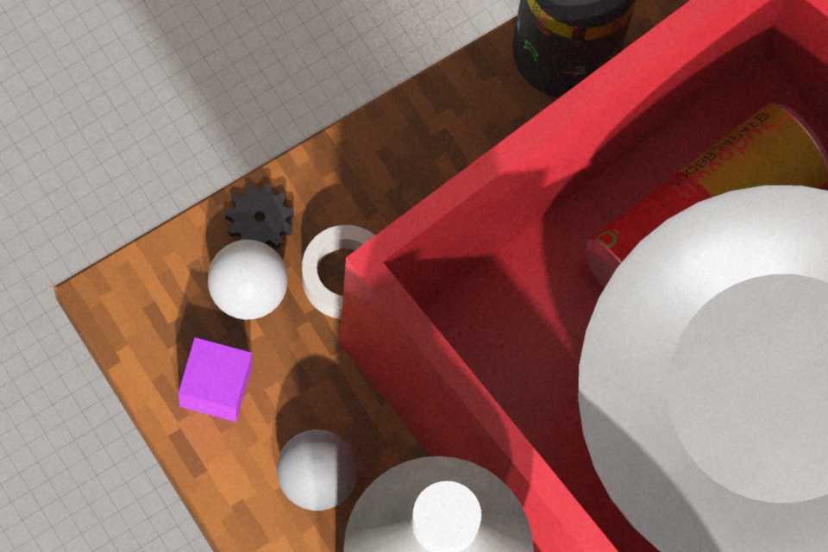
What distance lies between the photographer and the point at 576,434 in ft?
6.102

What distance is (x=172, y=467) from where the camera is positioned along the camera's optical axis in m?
1.849

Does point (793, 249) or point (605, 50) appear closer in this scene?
point (793, 249)

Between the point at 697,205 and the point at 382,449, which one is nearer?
the point at 697,205

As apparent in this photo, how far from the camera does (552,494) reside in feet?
5.510

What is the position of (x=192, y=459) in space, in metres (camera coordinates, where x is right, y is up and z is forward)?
(-0.118, -0.098, 1.851)

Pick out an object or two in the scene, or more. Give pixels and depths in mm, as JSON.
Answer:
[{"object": "cube", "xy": [215, 379], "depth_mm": 1831}, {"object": "gear", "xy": [263, 208], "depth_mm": 1882}]

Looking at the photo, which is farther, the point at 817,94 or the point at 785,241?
the point at 817,94

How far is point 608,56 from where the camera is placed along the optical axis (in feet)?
6.116

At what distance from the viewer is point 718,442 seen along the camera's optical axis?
1.733 m

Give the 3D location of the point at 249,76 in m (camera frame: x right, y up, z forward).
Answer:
(-0.137, 0.166, 2.887)

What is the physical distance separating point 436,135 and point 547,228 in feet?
0.264

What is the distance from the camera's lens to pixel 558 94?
1.908 meters

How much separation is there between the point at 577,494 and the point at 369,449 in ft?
0.373

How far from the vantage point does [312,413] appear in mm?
1860

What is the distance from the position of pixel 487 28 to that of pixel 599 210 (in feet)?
3.375

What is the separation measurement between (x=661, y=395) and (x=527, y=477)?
0.097 m

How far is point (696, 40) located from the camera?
177.7cm
